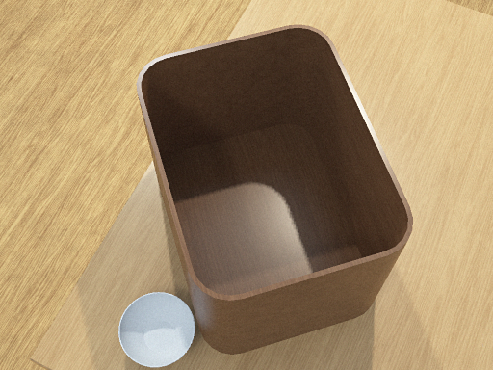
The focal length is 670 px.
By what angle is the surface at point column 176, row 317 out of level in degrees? about 42 deg
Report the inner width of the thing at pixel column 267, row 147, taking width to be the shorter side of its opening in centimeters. about 30 centimeters
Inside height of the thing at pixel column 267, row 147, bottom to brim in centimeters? about 28 centimeters
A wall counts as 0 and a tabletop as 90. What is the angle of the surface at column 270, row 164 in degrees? about 90 deg
